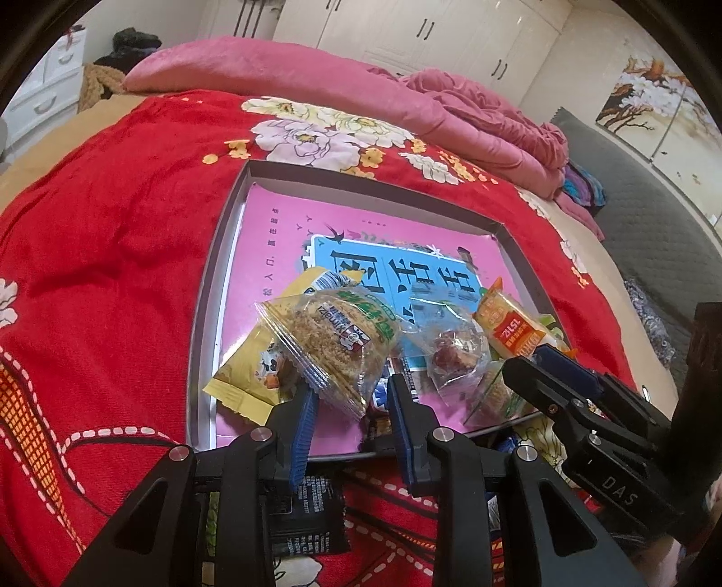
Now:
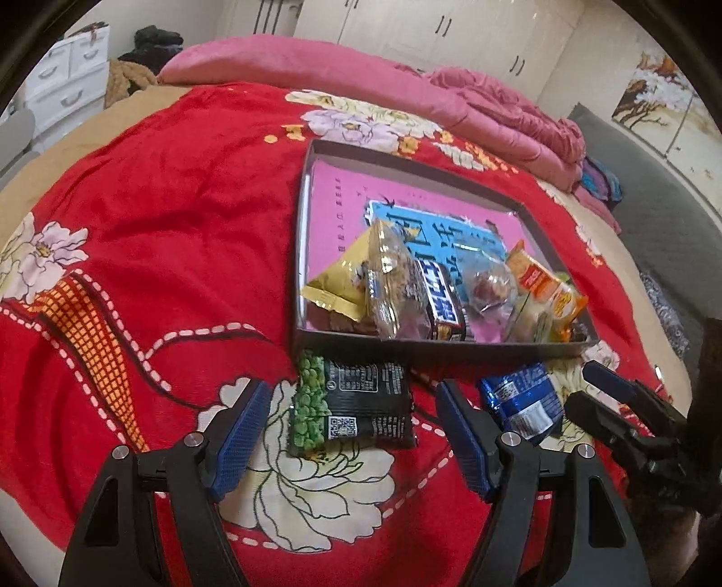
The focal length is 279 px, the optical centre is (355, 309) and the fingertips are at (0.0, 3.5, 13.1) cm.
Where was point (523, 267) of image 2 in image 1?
[500, 316]
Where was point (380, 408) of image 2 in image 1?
[296, 529]
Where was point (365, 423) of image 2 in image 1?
[278, 545]
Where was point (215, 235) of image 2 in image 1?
[129, 291]
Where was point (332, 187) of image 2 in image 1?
[267, 221]
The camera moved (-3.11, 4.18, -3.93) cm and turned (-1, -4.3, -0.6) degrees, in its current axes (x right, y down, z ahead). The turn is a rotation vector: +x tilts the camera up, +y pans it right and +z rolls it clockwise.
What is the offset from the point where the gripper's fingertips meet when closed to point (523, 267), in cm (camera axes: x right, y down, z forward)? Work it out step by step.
Match in image 1: (500, 316)
Lens distortion: too large to triangulate
Depth by eye ≈ 22.4 cm
Right of the camera ≈ 15.6 cm
Down from the camera ≈ -3.9 cm
From the fingertips = (right, down, depth) − fingertips = (15.6, -3.9, 22.4) − (0.0, 3.5, 13.1) = (15.6, -7.4, 9.3) cm
Is that point where the fingertips would close? no
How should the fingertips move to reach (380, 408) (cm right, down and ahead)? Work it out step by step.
Match in image 1: (296, 529)
Lens distortion: too large to triangulate
Depth by eye ≈ 13.0 cm
Right of the camera ≈ 1.2 cm
Down from the camera ≈ 4.8 cm
From the fingertips = (right, down, depth) − fingertips = (1.2, 4.8, 13.0) − (0.0, 3.5, 13.1) = (1.2, 1.3, -0.1) cm
Is that point where the fingertips would close? maybe
